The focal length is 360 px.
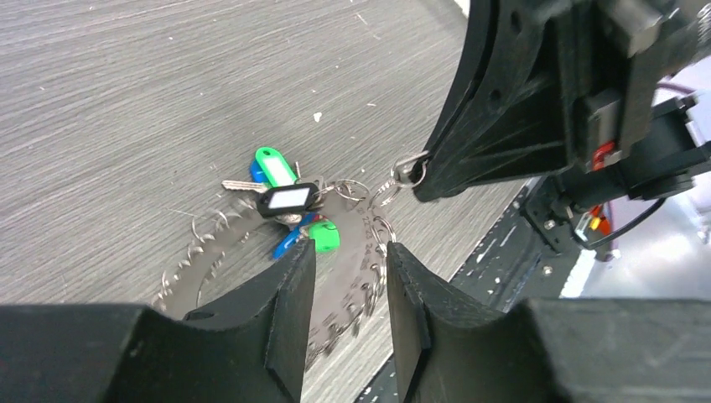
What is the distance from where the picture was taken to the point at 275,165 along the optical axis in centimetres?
26.8

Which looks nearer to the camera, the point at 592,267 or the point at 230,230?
the point at 230,230

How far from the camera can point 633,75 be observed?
0.374ft

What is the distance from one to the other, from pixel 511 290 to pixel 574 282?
0.344 feet

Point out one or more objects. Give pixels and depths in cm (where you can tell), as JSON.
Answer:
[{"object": "jagged grey keyring", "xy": [201, 252]}, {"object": "keys", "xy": [289, 199], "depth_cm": 22.8}]

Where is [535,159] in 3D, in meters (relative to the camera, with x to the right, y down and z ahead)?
(0.091, -0.023, 0.182)

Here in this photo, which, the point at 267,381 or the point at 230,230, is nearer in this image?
the point at 267,381

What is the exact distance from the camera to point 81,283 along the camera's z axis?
20.6cm

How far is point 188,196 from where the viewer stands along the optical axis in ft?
0.82

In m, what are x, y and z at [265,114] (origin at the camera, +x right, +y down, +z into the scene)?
(-0.075, -0.074, 0.301)

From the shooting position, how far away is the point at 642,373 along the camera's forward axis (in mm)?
30

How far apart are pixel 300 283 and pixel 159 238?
0.16 metres

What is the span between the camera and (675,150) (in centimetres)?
33.4

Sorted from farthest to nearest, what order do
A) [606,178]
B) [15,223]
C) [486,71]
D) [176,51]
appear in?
[606,178] → [176,51] → [15,223] → [486,71]

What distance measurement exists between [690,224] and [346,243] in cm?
66.9

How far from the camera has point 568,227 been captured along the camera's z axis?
43.0 centimetres

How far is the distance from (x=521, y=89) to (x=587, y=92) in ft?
0.08

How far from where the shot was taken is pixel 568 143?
157mm
